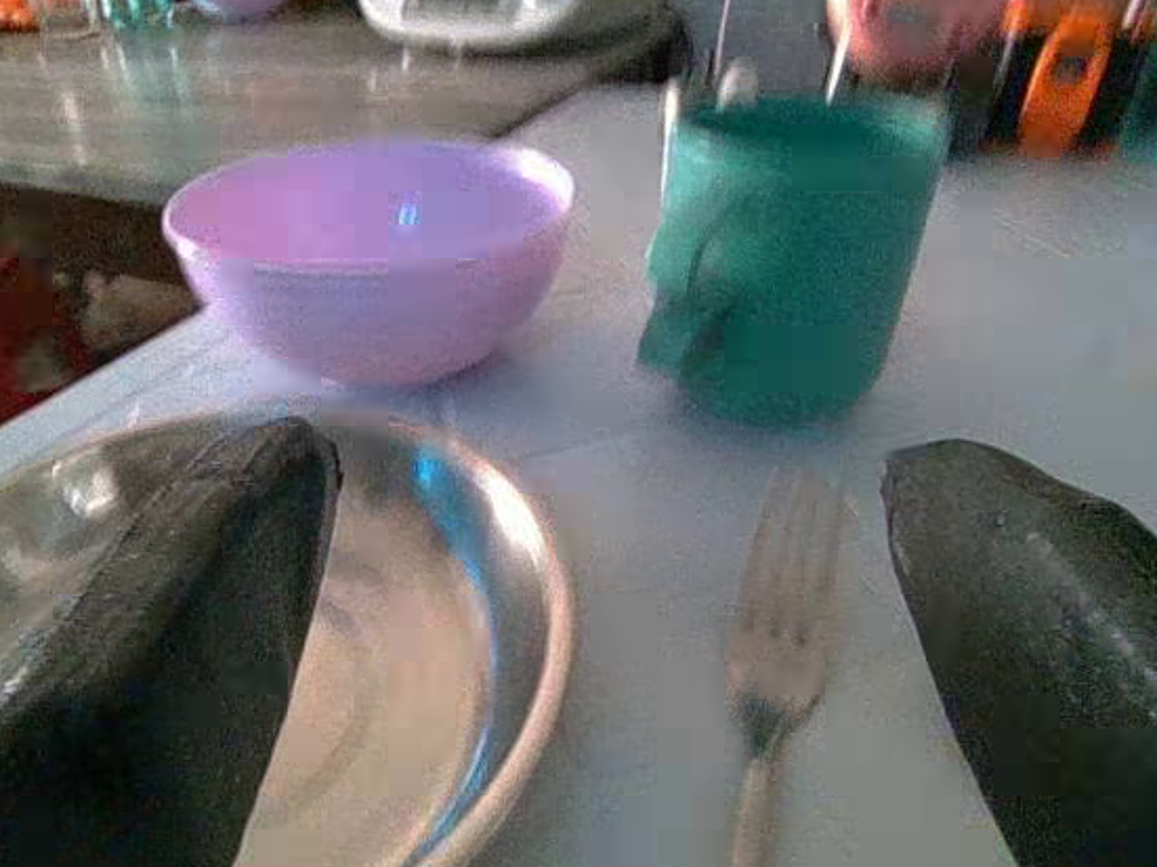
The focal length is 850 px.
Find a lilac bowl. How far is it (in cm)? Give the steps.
Location: (389, 294)
Opposite edges: (181, 263), (559, 263)
Size in the image = 559 - 181 = 378 px
Real size ≈ 12.0 cm
Depth = focal length · real size / size in the image = 850 · 12.0 / 378 = 27.0 cm
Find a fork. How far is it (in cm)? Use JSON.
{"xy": [782, 635], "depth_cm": 20.7}
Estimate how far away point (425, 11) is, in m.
0.798
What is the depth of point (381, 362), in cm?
26.9
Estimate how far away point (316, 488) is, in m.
0.090
